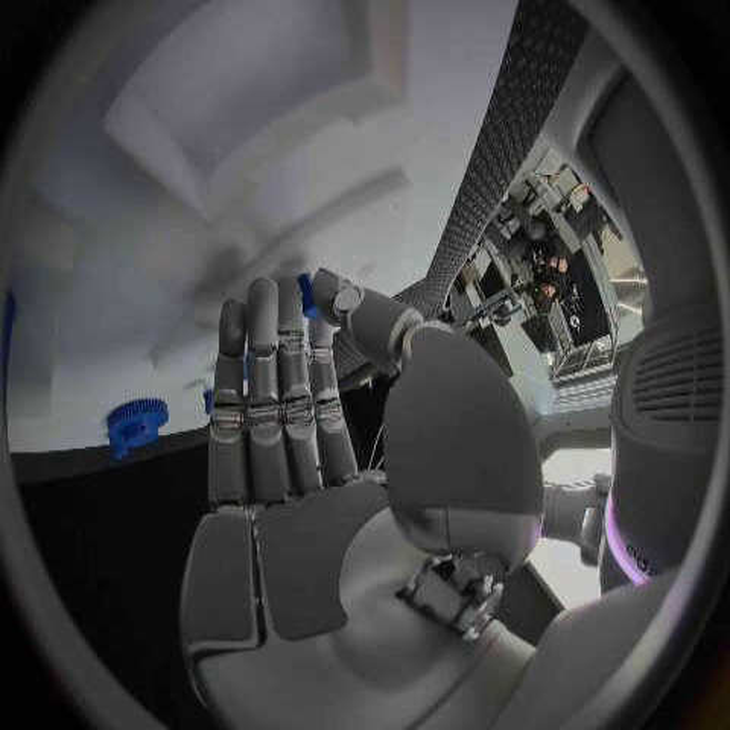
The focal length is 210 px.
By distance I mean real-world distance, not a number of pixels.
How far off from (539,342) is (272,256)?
132.06 inches

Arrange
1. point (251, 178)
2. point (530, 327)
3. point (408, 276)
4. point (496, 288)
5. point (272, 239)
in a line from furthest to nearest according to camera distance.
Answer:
point (530, 327), point (496, 288), point (408, 276), point (272, 239), point (251, 178)

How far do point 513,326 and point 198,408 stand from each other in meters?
3.37

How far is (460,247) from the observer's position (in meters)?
0.22

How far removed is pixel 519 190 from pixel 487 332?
63.23 inches

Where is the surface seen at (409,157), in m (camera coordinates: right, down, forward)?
(0.025, -0.082, 0.079)

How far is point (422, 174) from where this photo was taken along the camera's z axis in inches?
3.63

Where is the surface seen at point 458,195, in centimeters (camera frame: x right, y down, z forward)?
(7.9, -10.8, 13.0)

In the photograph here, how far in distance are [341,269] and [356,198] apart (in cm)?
4.9

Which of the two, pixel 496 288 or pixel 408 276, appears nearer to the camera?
pixel 408 276

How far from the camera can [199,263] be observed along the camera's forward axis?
0.07 metres

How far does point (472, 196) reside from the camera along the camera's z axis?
0.453 feet

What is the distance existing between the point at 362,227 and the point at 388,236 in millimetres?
29

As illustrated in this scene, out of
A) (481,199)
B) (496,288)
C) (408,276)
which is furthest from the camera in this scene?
(496,288)

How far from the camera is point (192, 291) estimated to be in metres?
0.08

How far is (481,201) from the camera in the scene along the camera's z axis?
14.9cm

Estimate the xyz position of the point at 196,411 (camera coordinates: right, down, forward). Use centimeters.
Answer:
(-20.5, 4.9, 20.5)

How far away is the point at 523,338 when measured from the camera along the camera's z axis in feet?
7.98

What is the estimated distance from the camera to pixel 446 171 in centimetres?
9.7

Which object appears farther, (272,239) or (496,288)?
(496,288)

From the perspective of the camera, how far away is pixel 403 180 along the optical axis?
0.300ft
